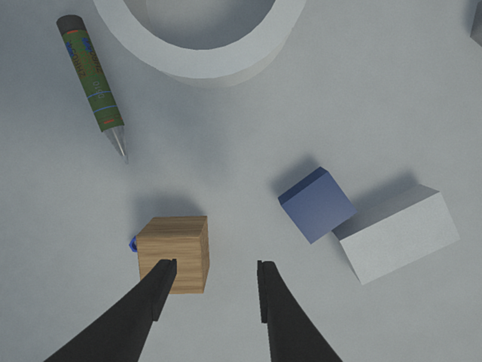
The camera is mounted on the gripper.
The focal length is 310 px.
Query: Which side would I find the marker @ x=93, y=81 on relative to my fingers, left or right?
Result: left
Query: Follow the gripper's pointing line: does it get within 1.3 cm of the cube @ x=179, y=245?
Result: nope
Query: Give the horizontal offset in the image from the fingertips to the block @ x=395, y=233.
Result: right 10.4 cm
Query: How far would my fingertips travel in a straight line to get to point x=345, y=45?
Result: about 14.7 cm
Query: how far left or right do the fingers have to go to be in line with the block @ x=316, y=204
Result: right 5.6 cm
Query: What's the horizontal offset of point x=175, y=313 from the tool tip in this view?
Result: left 3.6 cm
